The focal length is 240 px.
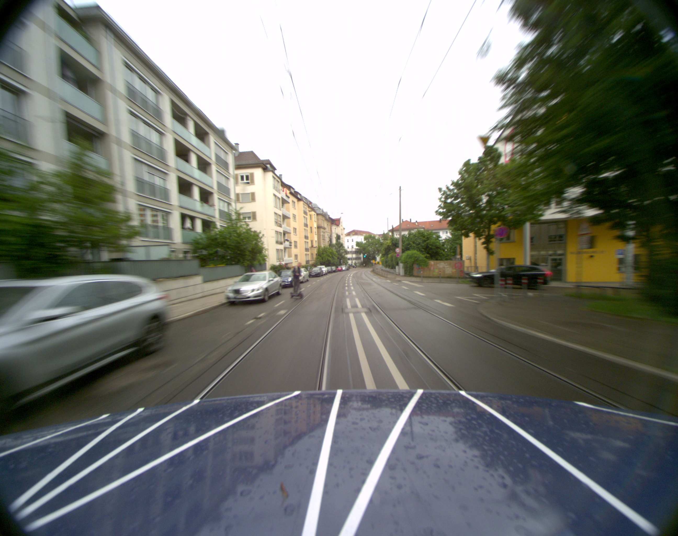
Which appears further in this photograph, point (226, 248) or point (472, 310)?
point (226, 248)

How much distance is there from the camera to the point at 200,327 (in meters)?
7.43

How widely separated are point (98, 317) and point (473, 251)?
116ft

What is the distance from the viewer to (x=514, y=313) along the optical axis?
26.7 ft

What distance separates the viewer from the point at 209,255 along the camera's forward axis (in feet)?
63.1

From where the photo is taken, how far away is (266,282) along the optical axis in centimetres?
1221

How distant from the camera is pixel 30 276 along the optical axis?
24.5ft

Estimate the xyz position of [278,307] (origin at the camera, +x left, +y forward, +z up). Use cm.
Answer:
(271, 1038, -160)

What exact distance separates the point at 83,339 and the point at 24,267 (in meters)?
7.14

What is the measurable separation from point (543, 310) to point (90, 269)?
1618 centimetres

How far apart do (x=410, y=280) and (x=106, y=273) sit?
2072 centimetres

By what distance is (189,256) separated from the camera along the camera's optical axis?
766 inches

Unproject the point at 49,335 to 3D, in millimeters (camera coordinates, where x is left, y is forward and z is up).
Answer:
(3437, 2811, -763)

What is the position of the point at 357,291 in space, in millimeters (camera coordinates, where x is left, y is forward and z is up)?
(-1133, 15836, -1356)

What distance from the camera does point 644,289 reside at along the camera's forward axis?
645 centimetres

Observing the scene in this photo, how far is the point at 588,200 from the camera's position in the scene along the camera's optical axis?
10.6 meters

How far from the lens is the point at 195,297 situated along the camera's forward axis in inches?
509

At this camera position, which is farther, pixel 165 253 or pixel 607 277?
pixel 607 277

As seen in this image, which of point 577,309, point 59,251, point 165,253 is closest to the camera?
point 59,251

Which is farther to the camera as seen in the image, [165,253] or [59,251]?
[165,253]

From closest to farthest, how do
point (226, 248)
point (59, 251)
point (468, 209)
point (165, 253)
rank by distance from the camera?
1. point (59, 251)
2. point (165, 253)
3. point (226, 248)
4. point (468, 209)

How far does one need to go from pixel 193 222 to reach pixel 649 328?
84.5ft

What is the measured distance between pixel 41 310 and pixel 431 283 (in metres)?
20.9
